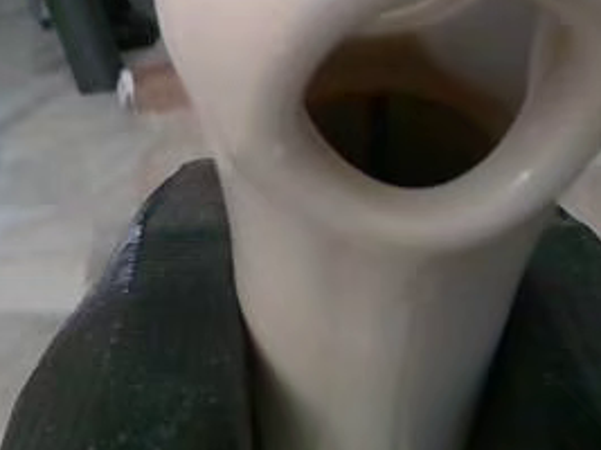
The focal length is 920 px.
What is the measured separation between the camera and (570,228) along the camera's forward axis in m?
0.078

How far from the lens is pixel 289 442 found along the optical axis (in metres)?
0.075

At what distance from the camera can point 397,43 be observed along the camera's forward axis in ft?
0.198

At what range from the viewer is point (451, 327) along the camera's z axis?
0.063 meters

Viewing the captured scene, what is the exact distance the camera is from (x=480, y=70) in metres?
0.061

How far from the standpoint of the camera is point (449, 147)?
0.063 meters

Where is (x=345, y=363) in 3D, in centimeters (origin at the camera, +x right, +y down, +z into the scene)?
(0.3, 1.0, 6.5)

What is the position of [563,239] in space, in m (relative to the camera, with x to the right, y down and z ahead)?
(0.022, 0.001, 0.077)

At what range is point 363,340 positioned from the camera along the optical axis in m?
0.063

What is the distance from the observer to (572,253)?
76 millimetres

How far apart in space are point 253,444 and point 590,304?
0.092 feet

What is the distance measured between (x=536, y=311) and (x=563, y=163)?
17 mm

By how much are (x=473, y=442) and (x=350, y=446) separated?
0.036 ft

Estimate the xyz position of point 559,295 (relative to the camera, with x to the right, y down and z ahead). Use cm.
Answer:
(2.0, 0.5, 7.3)

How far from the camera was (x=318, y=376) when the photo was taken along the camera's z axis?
67 mm
